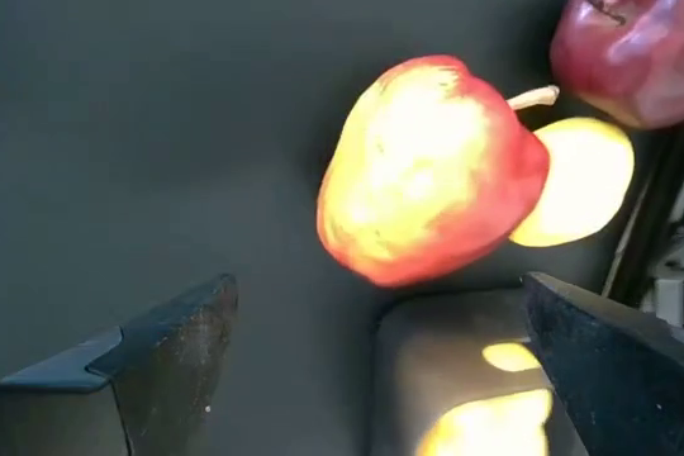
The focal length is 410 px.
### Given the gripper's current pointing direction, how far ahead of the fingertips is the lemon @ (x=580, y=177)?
3.5 inches.

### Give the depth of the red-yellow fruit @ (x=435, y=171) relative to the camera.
5.5 inches.

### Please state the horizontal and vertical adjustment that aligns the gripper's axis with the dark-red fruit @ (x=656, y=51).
Right: 4.5 inches and up: 2.6 inches.

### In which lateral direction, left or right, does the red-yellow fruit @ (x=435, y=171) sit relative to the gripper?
Right.

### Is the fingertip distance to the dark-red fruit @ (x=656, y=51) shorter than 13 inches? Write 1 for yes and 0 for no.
1

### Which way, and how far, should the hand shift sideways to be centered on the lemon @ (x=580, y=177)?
Right: 3.7 inches.

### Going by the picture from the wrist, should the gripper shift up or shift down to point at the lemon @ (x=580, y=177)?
Up.

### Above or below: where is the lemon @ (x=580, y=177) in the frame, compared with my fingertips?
Above.

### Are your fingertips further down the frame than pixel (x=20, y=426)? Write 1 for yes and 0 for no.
0.

